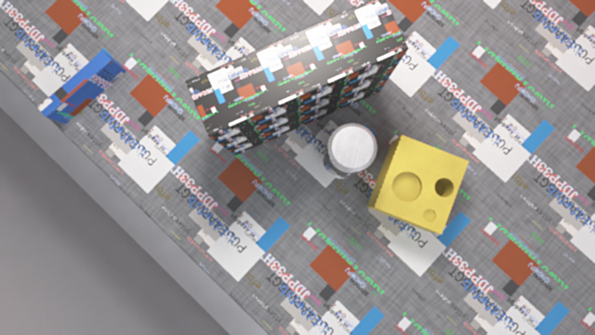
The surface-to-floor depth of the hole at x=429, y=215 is 4 millimeters.
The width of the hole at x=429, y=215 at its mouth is 16 millimeters.
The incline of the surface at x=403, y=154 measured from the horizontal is 0 deg.
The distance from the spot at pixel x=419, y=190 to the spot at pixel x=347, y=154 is 133 millimeters.
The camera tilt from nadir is 5 deg.
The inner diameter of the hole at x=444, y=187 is 24 millimeters.
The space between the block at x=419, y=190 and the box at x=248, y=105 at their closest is 70 millimeters.
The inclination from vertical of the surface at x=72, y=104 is 0 deg.
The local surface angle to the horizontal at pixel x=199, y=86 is 0 deg.
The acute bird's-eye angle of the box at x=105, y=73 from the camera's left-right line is 42 deg.
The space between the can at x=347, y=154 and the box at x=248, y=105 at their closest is 39 millimeters.
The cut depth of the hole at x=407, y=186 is 10 millimeters.
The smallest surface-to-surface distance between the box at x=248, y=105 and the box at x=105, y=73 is 146 millimeters.
